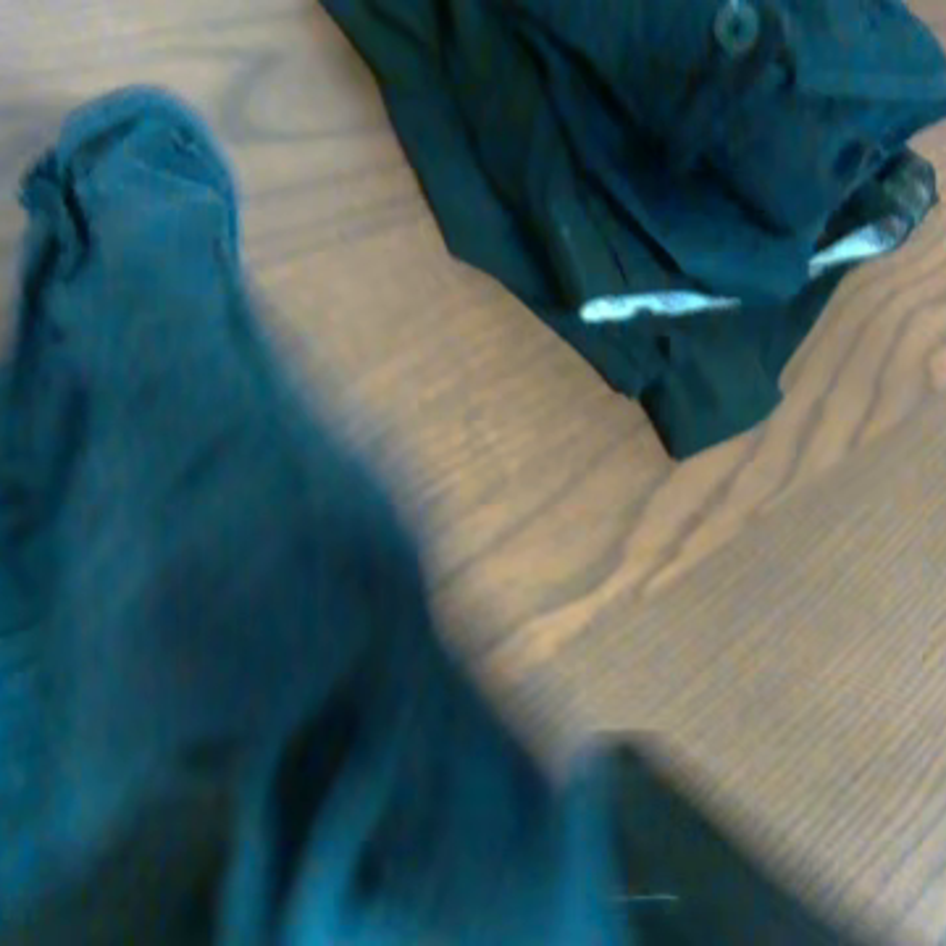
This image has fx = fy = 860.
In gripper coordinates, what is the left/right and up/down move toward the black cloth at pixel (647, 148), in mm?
Move 87mm to the right and 40mm up.
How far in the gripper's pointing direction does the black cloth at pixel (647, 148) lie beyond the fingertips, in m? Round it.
About 0.28m, forward only.
